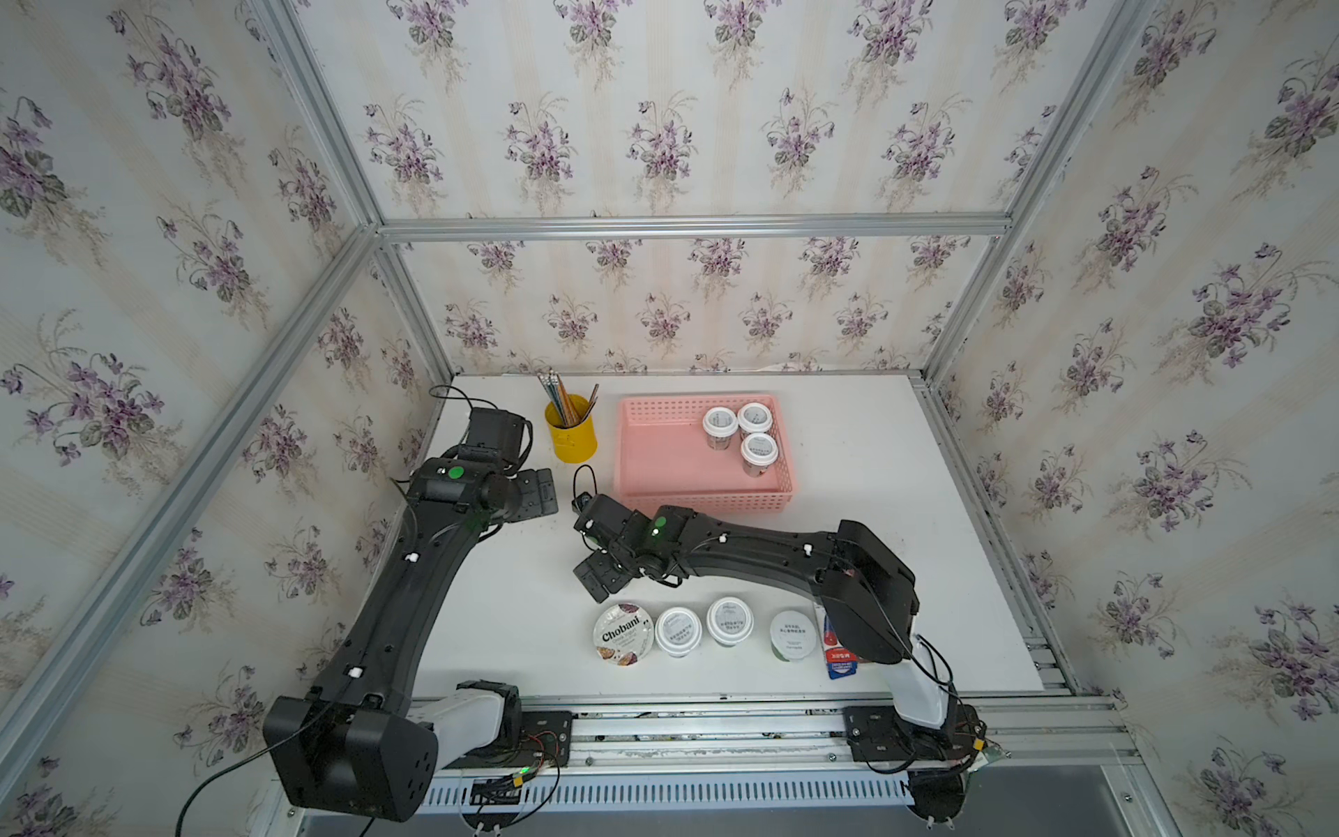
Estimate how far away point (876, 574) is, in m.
0.533
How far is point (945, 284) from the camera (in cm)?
108.7
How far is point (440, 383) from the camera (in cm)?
123.2
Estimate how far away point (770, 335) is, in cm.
120.4
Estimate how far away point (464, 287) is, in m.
1.075
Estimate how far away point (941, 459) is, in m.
1.083
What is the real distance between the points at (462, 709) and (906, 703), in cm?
52.1
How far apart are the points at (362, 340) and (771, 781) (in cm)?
100.0
